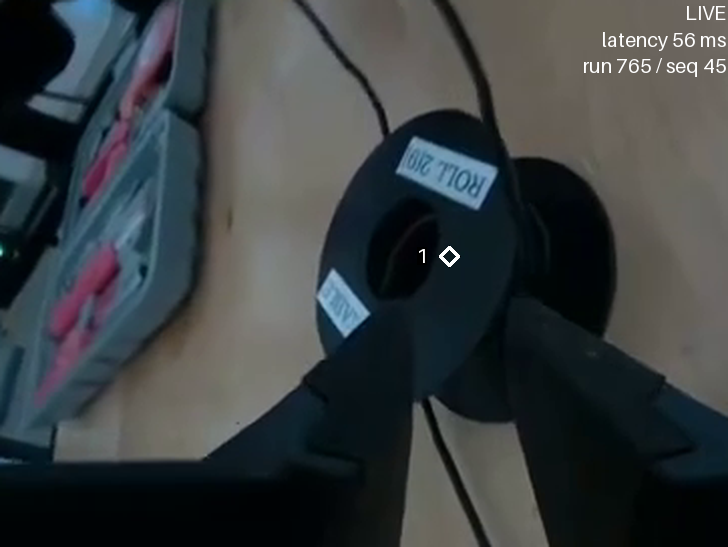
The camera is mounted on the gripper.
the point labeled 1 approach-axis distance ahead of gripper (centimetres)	2.7
